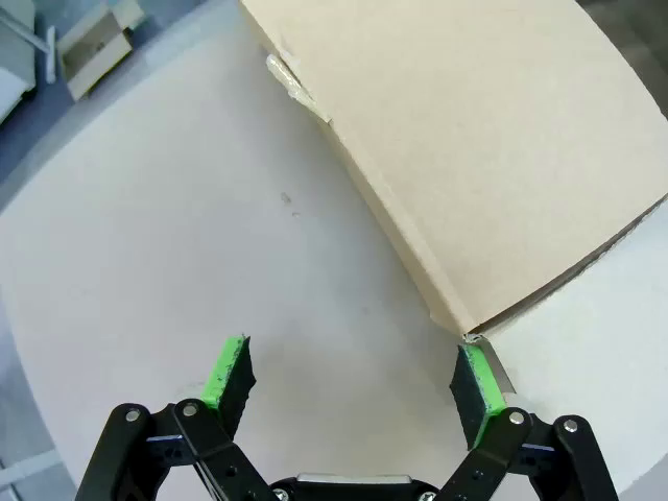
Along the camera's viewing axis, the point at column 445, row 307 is 13.3 centimeters out.
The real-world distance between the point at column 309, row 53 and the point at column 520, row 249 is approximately 11.7 centimeters.
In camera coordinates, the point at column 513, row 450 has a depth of 8.1 centimeters.
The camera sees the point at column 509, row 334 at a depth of 13.0 centimeters.
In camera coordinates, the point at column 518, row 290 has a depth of 12.5 centimeters.
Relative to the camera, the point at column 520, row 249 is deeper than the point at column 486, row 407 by 2.3 centimeters.
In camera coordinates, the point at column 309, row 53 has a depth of 14.7 centimeters.
